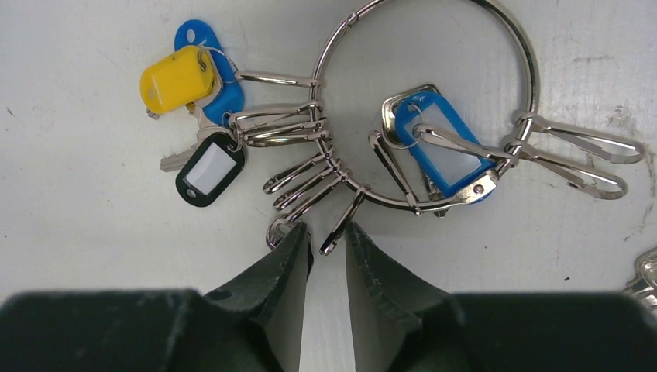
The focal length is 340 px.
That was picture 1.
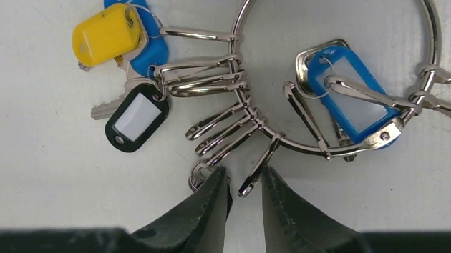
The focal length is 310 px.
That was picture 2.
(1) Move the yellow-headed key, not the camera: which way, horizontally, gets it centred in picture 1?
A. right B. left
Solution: A.
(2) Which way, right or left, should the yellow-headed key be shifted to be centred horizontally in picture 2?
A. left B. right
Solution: B.
